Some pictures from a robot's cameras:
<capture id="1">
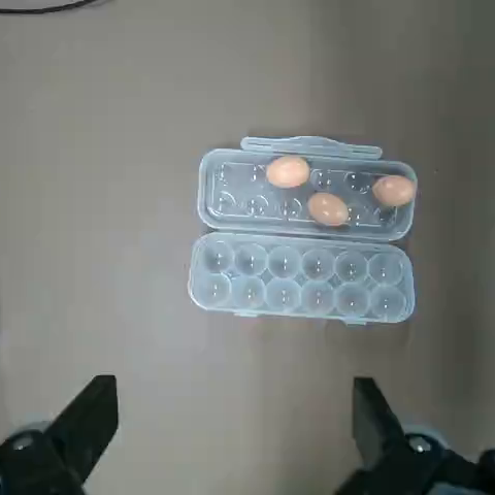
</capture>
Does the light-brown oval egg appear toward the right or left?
right
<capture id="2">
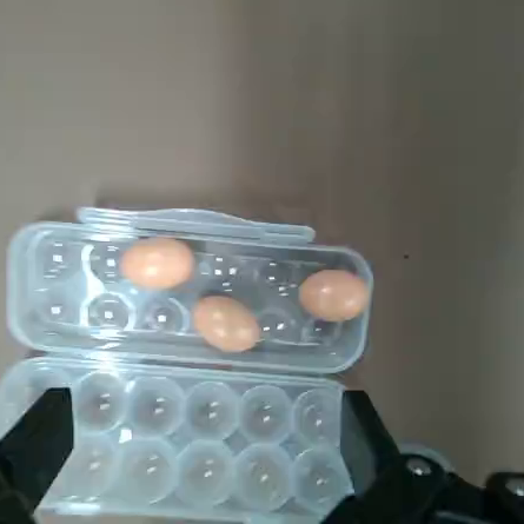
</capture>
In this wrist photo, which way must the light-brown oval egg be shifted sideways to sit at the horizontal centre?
right
